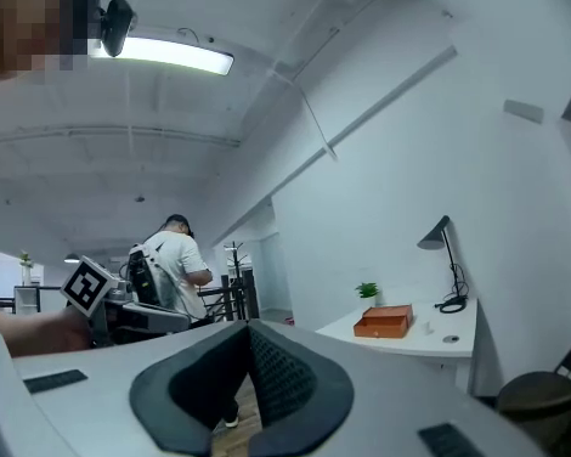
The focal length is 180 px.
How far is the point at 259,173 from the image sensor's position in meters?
2.572

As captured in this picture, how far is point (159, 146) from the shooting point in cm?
266.7

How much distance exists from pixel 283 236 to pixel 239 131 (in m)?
1.962

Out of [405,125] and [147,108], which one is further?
[147,108]

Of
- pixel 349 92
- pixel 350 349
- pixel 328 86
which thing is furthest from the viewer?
pixel 328 86

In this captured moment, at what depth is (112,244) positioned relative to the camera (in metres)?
3.537

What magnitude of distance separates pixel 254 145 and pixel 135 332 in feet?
9.423

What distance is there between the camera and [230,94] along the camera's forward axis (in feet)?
6.962

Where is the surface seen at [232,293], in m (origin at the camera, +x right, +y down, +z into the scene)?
(-0.904, 1.156, 3.015)

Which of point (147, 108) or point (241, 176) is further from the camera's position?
point (241, 176)

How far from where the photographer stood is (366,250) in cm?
142.0

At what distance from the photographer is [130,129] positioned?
161.9 cm

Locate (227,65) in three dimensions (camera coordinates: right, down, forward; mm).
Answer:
(-448, -1476, 1262)

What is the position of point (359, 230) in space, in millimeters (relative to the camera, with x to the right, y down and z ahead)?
(594, 14, 1472)

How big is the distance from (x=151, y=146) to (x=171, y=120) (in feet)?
2.834

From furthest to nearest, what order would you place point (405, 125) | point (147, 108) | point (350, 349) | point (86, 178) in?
point (86, 178)
point (147, 108)
point (405, 125)
point (350, 349)

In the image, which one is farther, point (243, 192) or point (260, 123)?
point (243, 192)

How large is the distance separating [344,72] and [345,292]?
1.948m

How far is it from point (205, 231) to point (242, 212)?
2.321 meters

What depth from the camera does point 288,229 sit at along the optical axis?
218.7 centimetres

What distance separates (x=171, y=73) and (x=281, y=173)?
1854 mm

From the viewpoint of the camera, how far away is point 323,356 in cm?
7.0

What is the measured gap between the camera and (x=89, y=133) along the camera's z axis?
1.528 meters
